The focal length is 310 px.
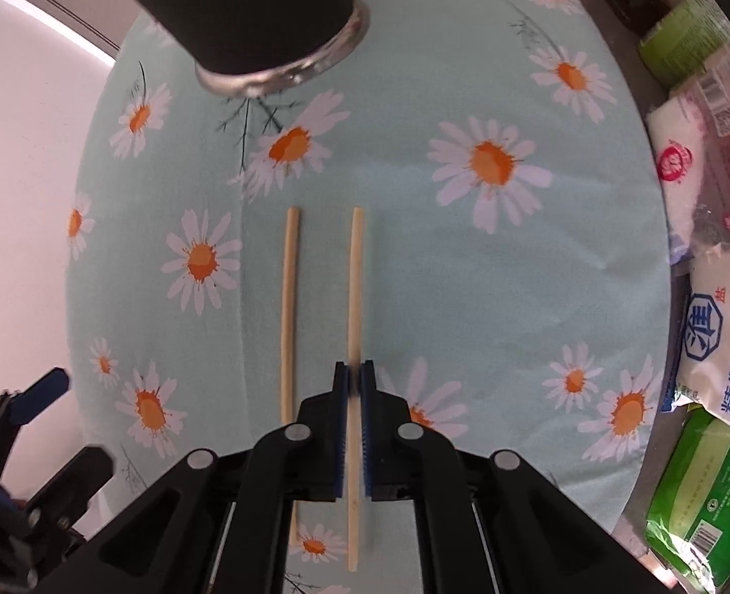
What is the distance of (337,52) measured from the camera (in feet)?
0.441

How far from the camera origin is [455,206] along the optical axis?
13.4cm

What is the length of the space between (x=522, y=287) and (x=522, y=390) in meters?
0.049

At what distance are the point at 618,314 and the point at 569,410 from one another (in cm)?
5.7

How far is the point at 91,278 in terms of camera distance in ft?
0.522

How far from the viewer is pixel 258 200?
0.471 ft

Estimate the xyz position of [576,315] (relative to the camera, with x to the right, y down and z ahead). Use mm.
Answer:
(105, 9, 128)

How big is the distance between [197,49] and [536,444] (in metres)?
0.275

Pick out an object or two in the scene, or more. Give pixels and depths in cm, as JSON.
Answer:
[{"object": "daisy tablecloth", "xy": [455, 274], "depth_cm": 13.5}]

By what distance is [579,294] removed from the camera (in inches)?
5.04

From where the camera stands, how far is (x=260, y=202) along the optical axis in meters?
0.143

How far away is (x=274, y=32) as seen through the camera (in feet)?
0.351

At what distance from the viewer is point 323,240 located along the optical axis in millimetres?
141

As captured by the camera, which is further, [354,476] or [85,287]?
[85,287]

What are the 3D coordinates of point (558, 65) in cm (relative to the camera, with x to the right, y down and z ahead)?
(12.1, -14.1, 12.3)

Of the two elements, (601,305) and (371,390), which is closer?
(371,390)

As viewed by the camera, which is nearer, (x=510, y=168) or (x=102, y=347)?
(x=510, y=168)

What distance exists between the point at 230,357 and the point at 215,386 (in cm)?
2.1
